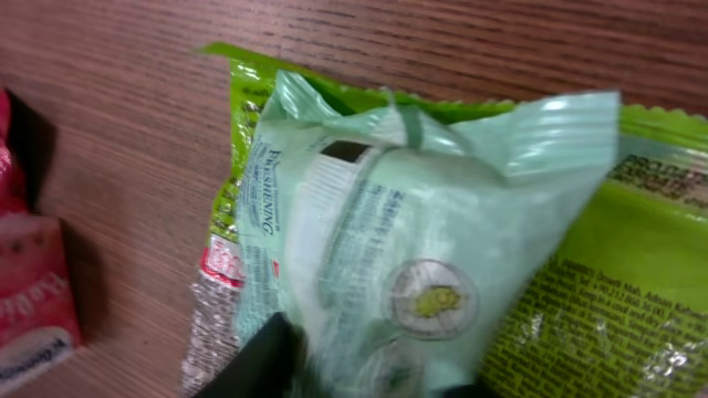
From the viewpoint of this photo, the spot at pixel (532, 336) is 0.08 m away.
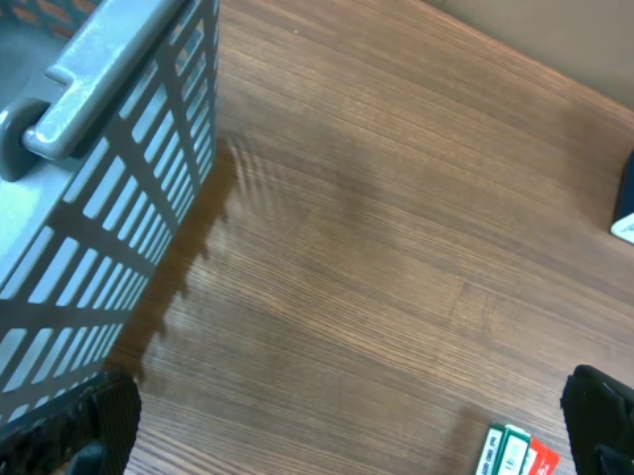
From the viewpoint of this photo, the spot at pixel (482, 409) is 0.38 m away.
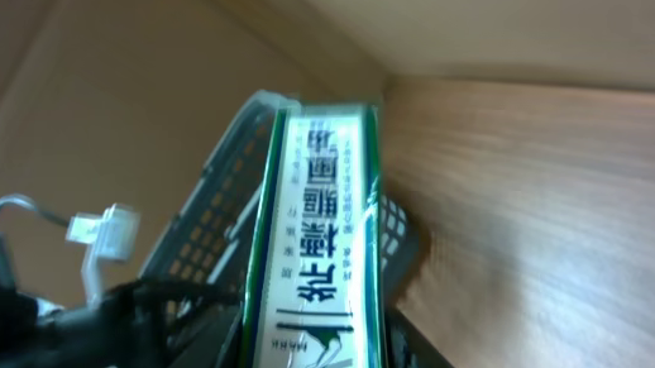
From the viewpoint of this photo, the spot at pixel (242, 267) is 0.47 m away.
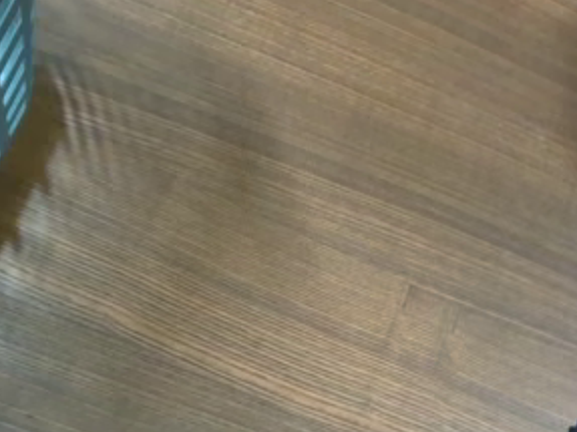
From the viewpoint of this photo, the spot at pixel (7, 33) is 0.25 m away.
